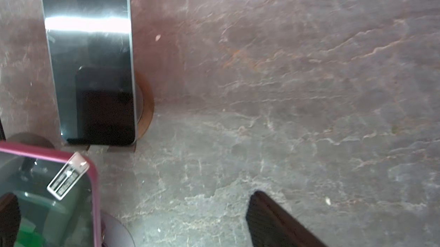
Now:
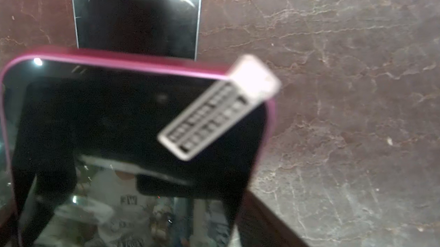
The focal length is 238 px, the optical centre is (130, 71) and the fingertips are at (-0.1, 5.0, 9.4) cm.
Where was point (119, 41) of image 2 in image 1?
[83, 114]
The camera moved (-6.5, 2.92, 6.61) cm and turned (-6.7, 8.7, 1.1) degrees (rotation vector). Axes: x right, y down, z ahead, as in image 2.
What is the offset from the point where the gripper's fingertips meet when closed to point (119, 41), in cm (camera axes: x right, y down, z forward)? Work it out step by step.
Same point in image 1: (83, 114)
Lens distortion: small
Corrected for the turn = (83, 114) rotated by (6.7, -8.7, -1.1) degrees = (46, 88)
Shift in x = 46 - 119 = -73 px
Pixels from centre = 46 - 130 = -84 px
Depth = (focal length * move right - pixels from centre * move ahead) / shift = (238 * (-6.5) - (-84) * 6.61) / (-73) = (-1547 - (-555.24)) / (-73) = -991.76 / (-73) = 13.6 cm
Right of the camera = (x - centre x) * depth / focal length = (119 - 130) * 13.6 / 238 = -0.6 cm
Down from the camera = (y - centre y) * depth / focal length = (41 - 71) * 13.6 / 238 = -1.7 cm
From the fingertips = (right, down, depth) - fingertips = (-0.6, -1.7, 13.6) - (-0.1, 5.0, 9.4) = (-0.5, -6.7, 4.2) cm
Is that point where the fingertips would close? no
